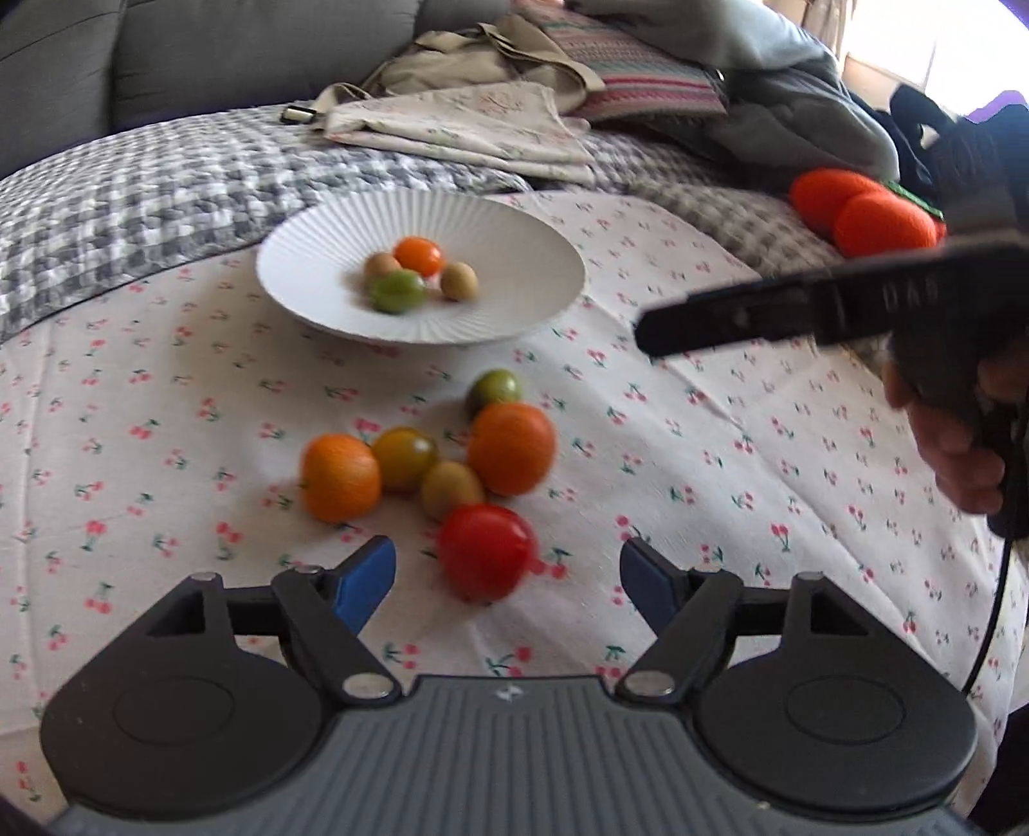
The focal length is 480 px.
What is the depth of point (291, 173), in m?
0.351
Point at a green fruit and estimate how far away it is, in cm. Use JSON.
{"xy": [398, 291], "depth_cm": 28.0}
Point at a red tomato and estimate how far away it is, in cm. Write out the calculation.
Position in the image: (487, 546)
Edges: (455, 589), (510, 510)
Span in pixels = √((510 - 455)² + (589 - 510)²) = 96 px
Physical span ≈ 3.7 cm
Distance from the camera = focal length · physical span / span in pixels = 480 · 3.7 / 96 = 18.5 cm
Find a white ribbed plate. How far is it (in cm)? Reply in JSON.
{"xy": [530, 271], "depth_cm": 32.1}
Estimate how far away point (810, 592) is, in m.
0.076
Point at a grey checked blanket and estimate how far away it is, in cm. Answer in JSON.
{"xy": [219, 193], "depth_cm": 31.4}
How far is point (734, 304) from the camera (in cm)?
13.3
